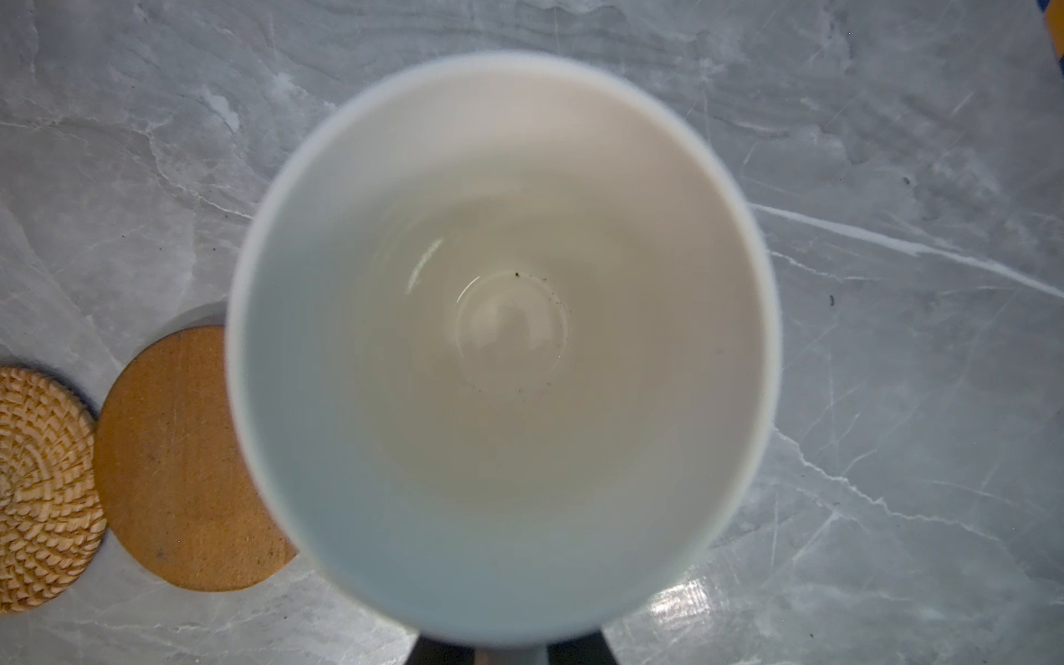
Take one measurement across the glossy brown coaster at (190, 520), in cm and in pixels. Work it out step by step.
True size ≈ 10.5 cm
Edge pixels: (142, 352), (219, 590)
Size in pixels = √((219 − 142)² + (590 − 352)²) = 250 px
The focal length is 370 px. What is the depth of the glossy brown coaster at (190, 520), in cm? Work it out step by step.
Depth = focal length × true size ÷ size in pixels = 370 × 10.5 ÷ 250 = 15.5 cm
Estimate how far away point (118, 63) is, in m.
0.181
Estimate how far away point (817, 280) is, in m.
0.173
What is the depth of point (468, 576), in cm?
6.4
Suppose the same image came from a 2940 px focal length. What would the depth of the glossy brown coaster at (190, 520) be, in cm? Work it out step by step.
Depth = focal length × true size ÷ size in pixels = 2940 × 10.5 ÷ 250 = 123.5 cm
